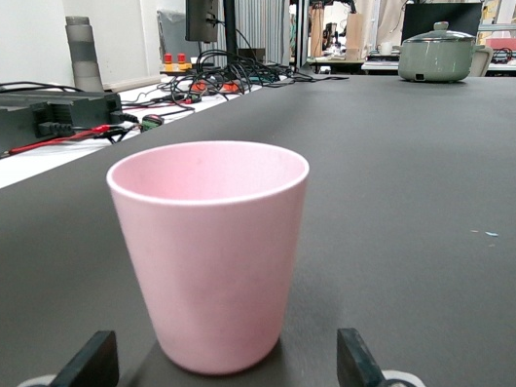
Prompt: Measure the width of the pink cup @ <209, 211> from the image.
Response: That'd be about 2.4 inches.

